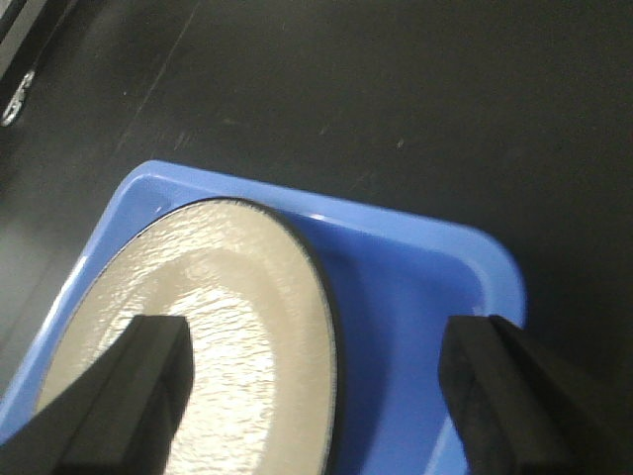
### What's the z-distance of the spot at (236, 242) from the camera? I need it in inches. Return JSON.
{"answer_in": 10.8}

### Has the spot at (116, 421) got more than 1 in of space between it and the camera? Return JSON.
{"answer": true}

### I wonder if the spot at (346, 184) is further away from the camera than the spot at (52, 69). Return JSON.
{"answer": false}

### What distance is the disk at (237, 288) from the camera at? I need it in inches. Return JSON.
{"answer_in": 10.8}

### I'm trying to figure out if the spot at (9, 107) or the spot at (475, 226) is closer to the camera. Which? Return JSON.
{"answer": "spot at (475, 226)"}

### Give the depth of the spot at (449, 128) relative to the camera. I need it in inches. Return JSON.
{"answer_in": 11.4}

